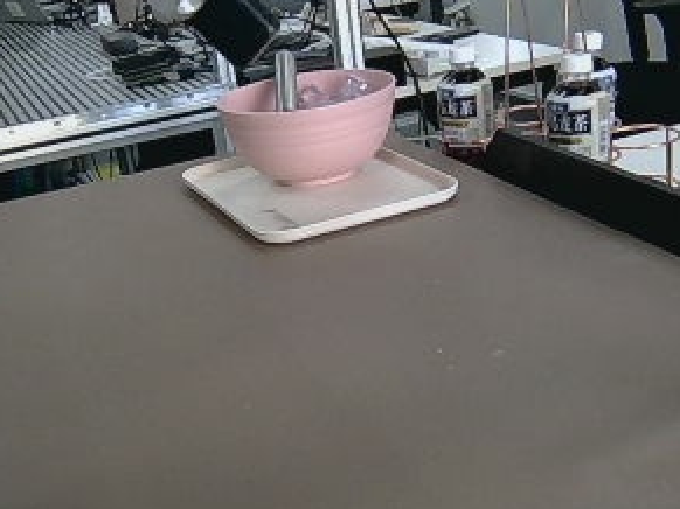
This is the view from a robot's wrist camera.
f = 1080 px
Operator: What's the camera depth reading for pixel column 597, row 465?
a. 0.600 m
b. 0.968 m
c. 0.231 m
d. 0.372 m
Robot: a.
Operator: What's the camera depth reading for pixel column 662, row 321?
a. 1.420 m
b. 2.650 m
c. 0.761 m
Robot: c.
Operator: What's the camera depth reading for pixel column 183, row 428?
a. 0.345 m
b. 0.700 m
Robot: b.
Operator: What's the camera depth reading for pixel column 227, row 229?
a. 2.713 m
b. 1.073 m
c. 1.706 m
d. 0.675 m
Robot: b.
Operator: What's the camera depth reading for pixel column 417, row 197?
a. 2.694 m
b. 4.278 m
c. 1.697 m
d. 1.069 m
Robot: d.
